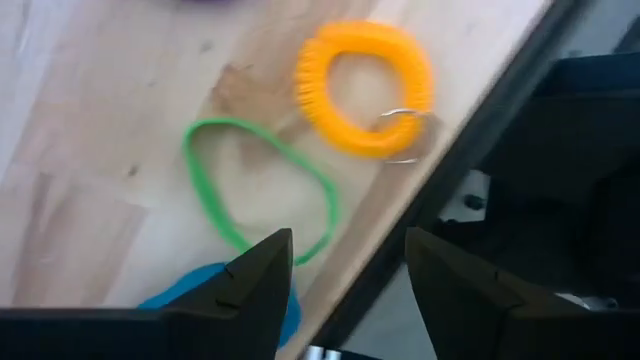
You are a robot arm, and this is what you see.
Question: What is the projected distance from the fingertips to the orange coil along the approach direction?
1: 2 inches
2: 1 inch
Answer: 2

Question: Do the fingers need to come up or go down in the wrist cam's view to aim at the orange coil?
1: down
2: up
Answer: 2

